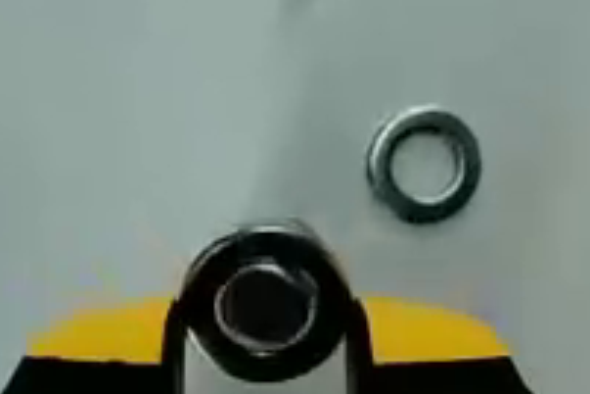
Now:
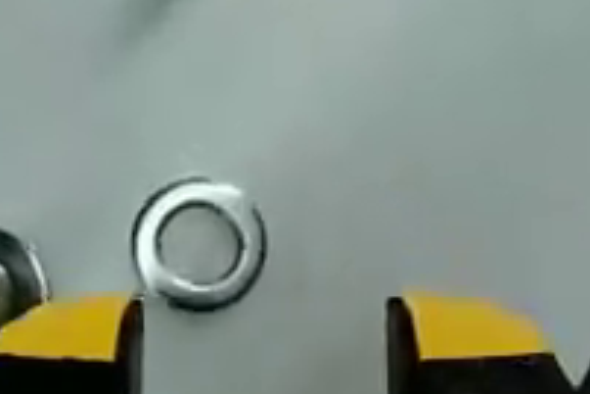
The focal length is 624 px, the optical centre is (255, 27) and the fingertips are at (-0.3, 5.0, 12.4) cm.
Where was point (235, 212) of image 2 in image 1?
[444, 128]
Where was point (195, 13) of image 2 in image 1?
out of view
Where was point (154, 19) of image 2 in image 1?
out of view
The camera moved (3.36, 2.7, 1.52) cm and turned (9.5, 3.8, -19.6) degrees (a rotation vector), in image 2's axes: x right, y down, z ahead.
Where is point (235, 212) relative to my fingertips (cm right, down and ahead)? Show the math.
Same point in image 1: (444, 128)
Lens distortion: too large to triangulate
Depth by eye ≈ 16.6 cm
Right of the camera ≈ -0.6 cm
Down from the camera ≈ 5.1 cm
Offset = (right, down, depth) - fingertips = (-0.6, 5.1, 16.6) - (-0.3, 5.0, 12.4) = (-0.3, 0.1, 4.2) cm
Between the fingers? no
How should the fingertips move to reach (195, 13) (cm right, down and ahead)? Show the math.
Same point in image 1: out of view, so can't triangulate
Depth by eye ≈ 19.0 cm
Right of the camera = (x - centre x) · depth / focal length = (195 - 255) · 19.0 / 624 = -1.8 cm
Down from the camera = (y - centre y) · depth / focal length = (13 - 27) · 19.0 / 624 = -0.4 cm
Offset = (right, down, depth) - fingertips = (-1.8, -0.4, 19.0) - (-0.3, 5.0, 12.4) = (-1.5, -5.4, 6.6) cm
Between the fingers? no
